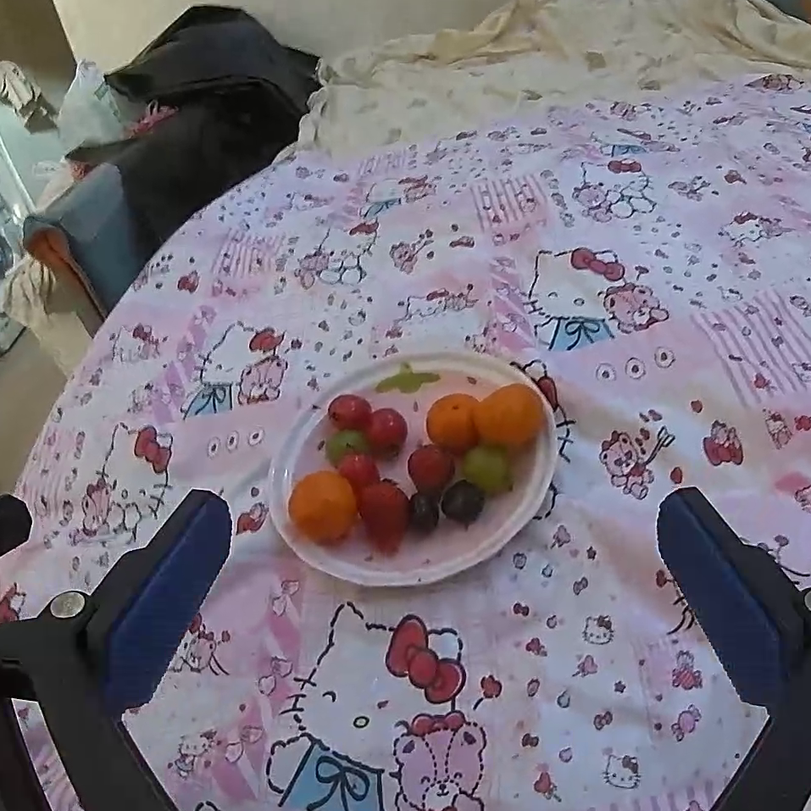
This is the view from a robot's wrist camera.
> Estimate the real-world distance between the bedspread near (749, 296) and the large orange near (508, 418). Tell me briefly.
About 22.1 cm.
> Find the true width of the large orange near (508, 418). Answer in a sentence.
That'd be about 4.3 cm.
> closest to cam between the bedspread near (749, 296) and the plate? Tell me briefly.
The plate, by the look of it.
